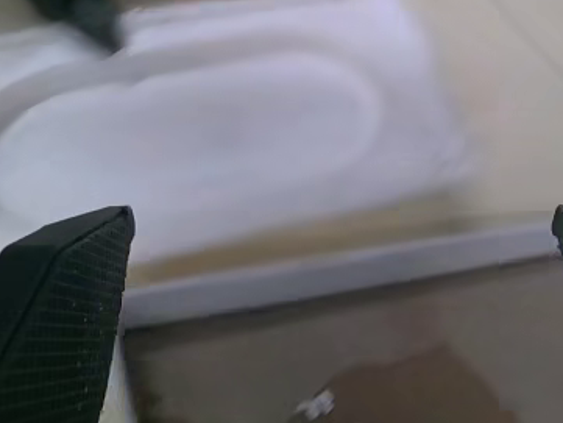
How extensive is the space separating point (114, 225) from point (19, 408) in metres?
0.036

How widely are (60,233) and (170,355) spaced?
9.2cm

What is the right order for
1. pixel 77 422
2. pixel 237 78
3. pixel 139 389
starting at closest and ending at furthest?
pixel 77 422 < pixel 139 389 < pixel 237 78

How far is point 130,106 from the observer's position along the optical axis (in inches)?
8.68

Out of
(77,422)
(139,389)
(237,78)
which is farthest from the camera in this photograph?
(237,78)

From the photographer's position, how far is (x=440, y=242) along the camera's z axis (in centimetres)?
20.2

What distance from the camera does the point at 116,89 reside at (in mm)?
224

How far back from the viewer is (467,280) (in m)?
0.203

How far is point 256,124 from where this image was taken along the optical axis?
0.757 feet

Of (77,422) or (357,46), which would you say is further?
(357,46)

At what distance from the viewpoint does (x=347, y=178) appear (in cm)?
22.3

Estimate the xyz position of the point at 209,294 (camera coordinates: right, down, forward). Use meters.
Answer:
(-0.020, 0.023, 0.177)

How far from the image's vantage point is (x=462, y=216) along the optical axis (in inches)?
8.79

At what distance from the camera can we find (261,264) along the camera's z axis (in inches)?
7.54

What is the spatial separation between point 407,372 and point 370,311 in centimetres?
2.1

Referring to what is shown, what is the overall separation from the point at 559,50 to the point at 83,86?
9.33 inches

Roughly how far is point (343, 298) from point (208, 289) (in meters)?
0.042

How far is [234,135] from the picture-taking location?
0.225m

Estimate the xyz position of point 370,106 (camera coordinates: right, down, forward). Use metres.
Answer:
(0.037, -0.043, 0.252)

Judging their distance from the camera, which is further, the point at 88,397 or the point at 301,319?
the point at 301,319

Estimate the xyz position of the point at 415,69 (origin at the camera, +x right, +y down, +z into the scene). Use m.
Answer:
(0.061, -0.064, 0.275)

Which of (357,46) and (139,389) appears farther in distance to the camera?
(357,46)

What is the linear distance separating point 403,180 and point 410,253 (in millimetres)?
40
